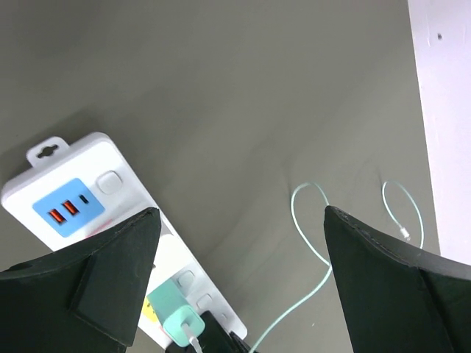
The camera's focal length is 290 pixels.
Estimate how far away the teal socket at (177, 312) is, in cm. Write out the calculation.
Real size ≈ 2.5 cm
Edge pixels: (162, 324), (188, 304)
Size in the image = √((188 - 162)² + (324 - 304)²) = 33 px
Distance = focal length · real size / size in the image = 290 · 2.5 / 33 = 22.0 cm
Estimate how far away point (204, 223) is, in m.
0.31
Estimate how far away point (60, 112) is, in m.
0.21
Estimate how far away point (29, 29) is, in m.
0.18
